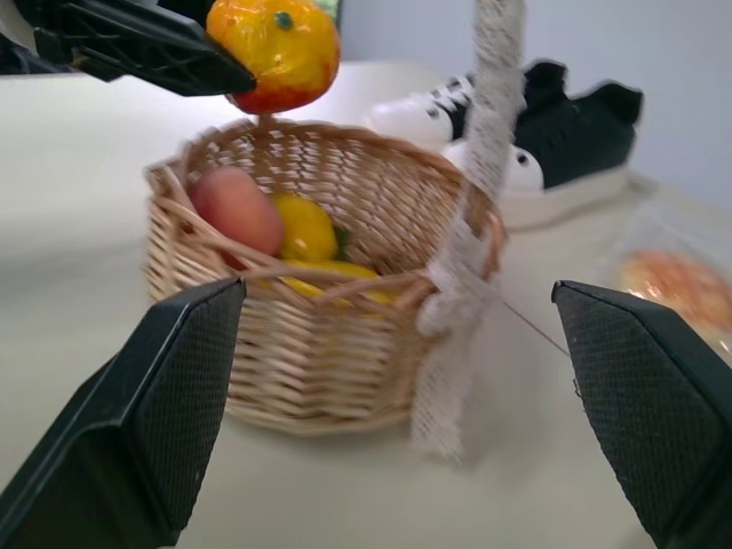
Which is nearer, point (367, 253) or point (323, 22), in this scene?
point (323, 22)

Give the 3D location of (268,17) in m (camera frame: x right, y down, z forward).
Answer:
(-0.042, -0.116, 0.203)

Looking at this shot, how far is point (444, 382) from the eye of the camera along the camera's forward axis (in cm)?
20.9

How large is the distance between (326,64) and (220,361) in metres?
0.182

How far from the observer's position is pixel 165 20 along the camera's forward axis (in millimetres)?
193

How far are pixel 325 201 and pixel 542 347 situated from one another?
0.188 metres

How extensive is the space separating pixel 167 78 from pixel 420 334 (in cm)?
16.4

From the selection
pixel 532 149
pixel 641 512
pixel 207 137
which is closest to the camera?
pixel 641 512

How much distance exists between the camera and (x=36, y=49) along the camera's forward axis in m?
0.206

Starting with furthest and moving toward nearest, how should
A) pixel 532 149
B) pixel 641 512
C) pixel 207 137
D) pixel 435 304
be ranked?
pixel 532 149 > pixel 207 137 > pixel 435 304 > pixel 641 512

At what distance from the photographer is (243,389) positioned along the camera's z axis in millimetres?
213

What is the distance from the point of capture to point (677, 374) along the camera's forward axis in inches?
2.48

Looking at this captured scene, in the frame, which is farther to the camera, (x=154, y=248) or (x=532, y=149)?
(x=532, y=149)

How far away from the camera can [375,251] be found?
1.168ft

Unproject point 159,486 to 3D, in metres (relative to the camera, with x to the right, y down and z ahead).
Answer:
(-0.028, 0.030, 0.062)

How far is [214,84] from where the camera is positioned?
209 mm

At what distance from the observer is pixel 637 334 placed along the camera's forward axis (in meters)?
0.072

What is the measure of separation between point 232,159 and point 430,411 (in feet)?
0.652

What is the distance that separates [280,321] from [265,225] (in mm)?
90

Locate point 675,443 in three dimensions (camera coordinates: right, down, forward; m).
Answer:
(0.045, 0.024, 0.063)

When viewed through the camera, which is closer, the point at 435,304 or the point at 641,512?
the point at 641,512

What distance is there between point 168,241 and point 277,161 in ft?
0.454

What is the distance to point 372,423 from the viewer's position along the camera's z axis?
224 millimetres
